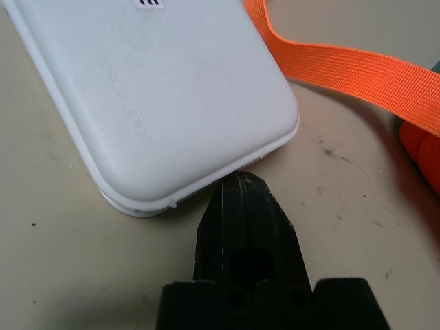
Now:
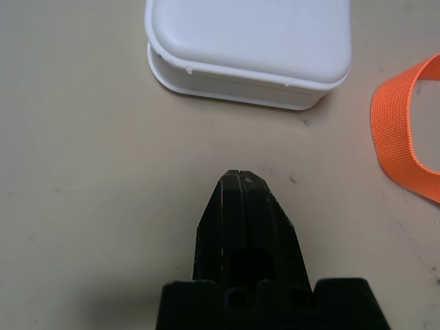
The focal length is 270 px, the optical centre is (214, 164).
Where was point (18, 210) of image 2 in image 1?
out of view
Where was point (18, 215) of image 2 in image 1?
out of view
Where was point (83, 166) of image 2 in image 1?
out of view
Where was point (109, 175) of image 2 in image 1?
out of view
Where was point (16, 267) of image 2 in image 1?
out of view
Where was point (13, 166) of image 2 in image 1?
out of view
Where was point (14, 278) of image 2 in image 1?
out of view
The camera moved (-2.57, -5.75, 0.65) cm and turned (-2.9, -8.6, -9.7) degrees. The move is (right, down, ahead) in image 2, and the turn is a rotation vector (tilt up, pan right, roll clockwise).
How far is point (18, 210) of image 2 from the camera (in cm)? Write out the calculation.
Same point in image 1: out of view, so can't triangulate
Estimated depth ≈ 10.0 cm
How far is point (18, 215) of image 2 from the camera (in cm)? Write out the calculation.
Same point in image 1: out of view, so can't triangulate
Estimated depth ≈ 10.0 cm
